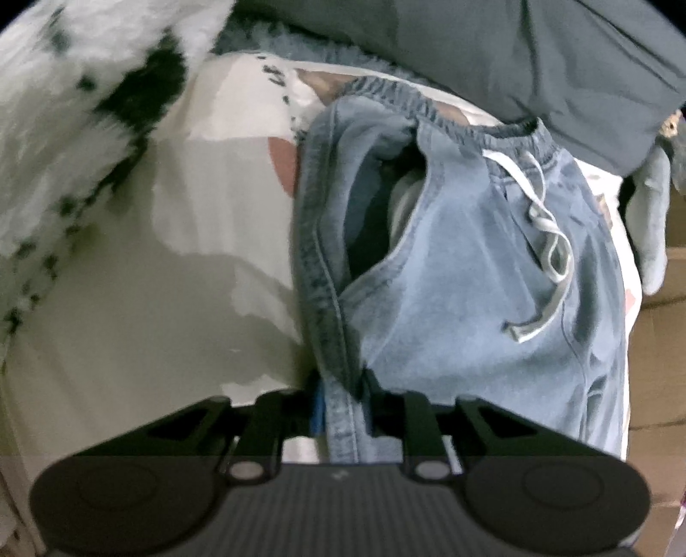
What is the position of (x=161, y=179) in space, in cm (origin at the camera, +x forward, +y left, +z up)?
(13.0, 8.9, 6.2)

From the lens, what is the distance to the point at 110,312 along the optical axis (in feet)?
0.383

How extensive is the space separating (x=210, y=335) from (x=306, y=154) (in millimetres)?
109

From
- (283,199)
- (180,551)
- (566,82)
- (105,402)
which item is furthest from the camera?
(566,82)

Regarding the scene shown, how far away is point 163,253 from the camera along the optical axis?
12.9cm

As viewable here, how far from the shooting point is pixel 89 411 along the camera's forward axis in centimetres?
10.6

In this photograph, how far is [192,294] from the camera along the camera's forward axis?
13.4cm

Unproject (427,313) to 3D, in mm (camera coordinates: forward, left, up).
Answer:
(167, -46, -5)

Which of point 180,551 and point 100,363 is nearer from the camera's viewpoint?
point 180,551

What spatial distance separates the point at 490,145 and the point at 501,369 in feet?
0.634

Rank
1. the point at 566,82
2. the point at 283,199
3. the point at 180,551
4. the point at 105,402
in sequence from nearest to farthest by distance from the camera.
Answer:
the point at 180,551
the point at 105,402
the point at 283,199
the point at 566,82

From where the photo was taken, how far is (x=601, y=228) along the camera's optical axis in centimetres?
33.9

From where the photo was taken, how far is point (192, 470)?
0.181 ft

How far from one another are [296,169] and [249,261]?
60mm

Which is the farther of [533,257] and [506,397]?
[533,257]

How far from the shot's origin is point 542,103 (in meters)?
0.259

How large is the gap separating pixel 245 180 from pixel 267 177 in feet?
0.040

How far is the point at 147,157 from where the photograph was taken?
0.126 m

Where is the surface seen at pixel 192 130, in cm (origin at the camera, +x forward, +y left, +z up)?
(13.6, 7.9, 9.3)

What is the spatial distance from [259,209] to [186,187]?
40mm

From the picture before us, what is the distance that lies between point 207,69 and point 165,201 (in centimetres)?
9.3

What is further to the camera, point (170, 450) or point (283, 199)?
point (283, 199)

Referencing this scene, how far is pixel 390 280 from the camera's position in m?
0.145
